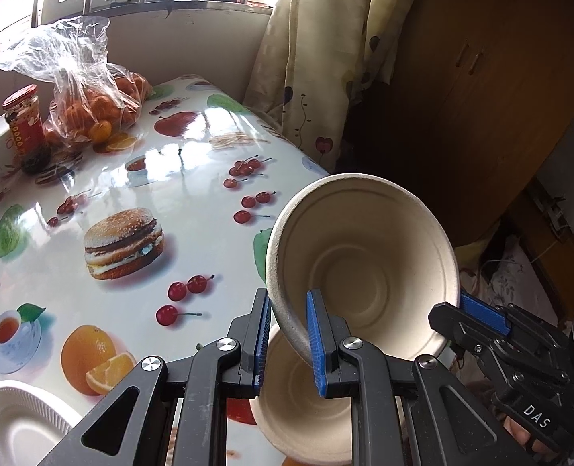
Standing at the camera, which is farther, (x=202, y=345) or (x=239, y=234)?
(x=239, y=234)

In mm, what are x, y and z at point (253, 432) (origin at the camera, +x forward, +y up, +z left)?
(150, -161, 27)

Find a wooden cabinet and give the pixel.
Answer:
(481, 85)

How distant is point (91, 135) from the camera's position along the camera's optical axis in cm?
27.4

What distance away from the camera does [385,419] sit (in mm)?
46

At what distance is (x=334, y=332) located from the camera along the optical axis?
88 mm

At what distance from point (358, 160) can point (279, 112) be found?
0.45 meters

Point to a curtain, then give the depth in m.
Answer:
[320,45], 0.408 m

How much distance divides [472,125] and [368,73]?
1.370 feet

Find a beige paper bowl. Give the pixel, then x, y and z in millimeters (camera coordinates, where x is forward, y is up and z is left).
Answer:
[364,261], at (178, -22, -58)

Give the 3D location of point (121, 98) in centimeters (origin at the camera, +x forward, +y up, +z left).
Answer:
(29.8, 22.4, 27.4)

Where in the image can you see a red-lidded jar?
[25, 121]

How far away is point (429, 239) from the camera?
155 millimetres

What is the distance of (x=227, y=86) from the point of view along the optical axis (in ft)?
2.08

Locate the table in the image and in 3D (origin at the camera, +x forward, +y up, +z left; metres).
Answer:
[175, 225], at (0.251, 0.008, 0.122)

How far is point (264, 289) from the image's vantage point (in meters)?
0.12

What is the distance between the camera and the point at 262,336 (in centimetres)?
8.6

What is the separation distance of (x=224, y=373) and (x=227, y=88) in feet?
2.51

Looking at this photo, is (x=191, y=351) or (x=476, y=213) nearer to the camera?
(x=191, y=351)

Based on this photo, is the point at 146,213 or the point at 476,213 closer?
the point at 146,213

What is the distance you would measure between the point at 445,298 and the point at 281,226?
119 millimetres

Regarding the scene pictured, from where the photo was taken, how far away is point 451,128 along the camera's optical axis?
66.2cm
